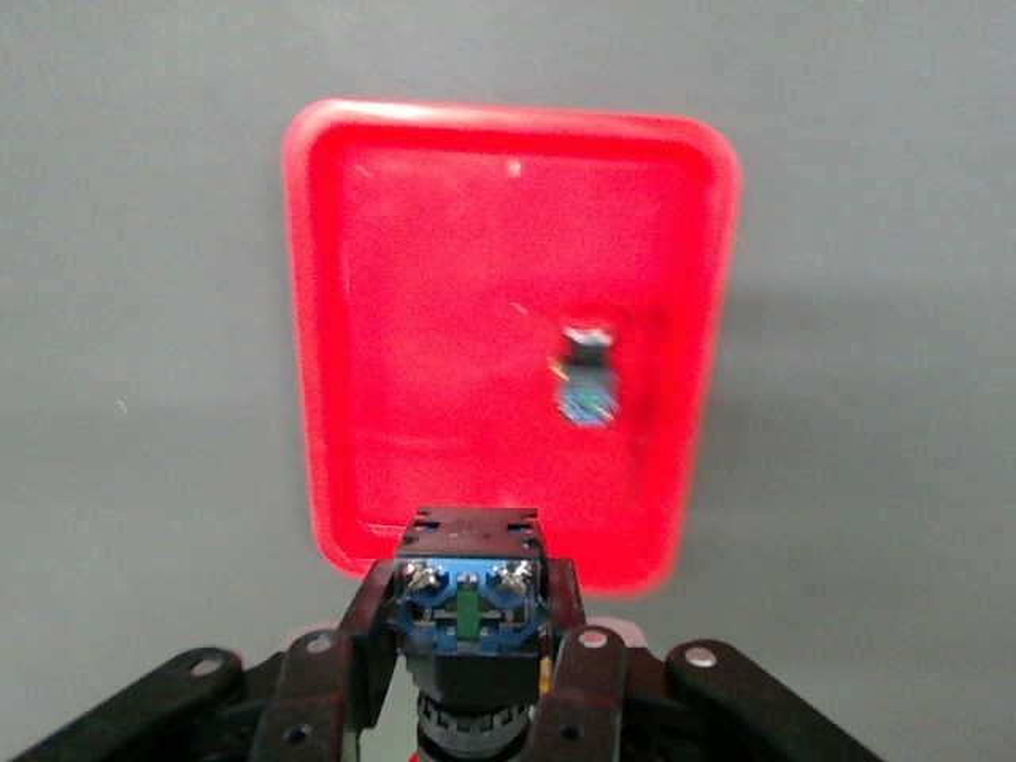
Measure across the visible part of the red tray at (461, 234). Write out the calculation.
True size ≈ 27.3 cm
Opposite edges: (298, 335), (710, 359)
Size in pixels = √((710 - 298)² + (359 - 335)²) = 413 px
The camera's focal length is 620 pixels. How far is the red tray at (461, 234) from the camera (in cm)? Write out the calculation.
Depth = focal length × true size / size in pixels = 620 × 27.3 / 413 = 41.0 cm
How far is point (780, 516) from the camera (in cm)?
47.2
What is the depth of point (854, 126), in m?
0.369
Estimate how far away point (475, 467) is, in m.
0.464
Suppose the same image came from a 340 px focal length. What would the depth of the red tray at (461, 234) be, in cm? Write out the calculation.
Depth = focal length × true size / size in pixels = 340 × 27.3 / 413 = 22.5 cm
